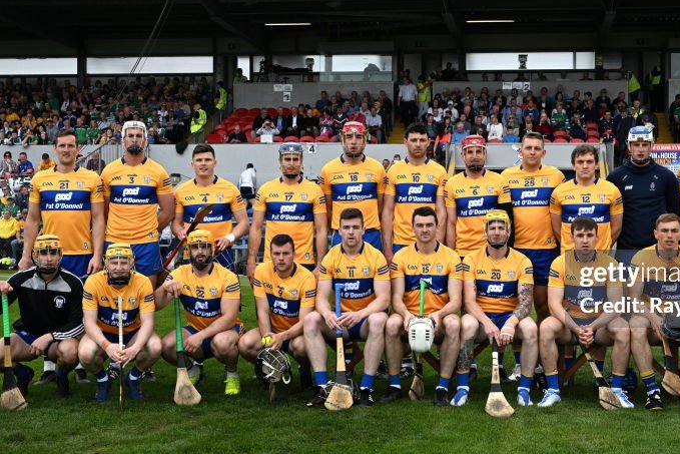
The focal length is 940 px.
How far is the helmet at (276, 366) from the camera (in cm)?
692.2
